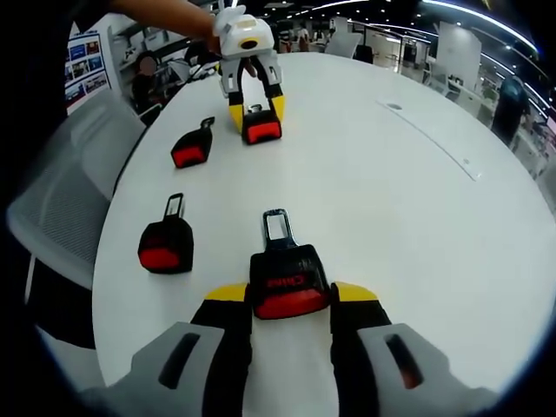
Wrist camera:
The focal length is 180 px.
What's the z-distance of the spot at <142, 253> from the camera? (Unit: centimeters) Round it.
12 centimeters

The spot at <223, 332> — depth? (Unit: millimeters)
57 millimeters

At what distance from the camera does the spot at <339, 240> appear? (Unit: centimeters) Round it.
15 centimeters

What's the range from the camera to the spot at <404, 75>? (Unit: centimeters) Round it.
288 centimeters

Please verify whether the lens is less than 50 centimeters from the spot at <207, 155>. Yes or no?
Yes

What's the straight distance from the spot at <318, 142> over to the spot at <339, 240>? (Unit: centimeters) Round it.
15 centimeters

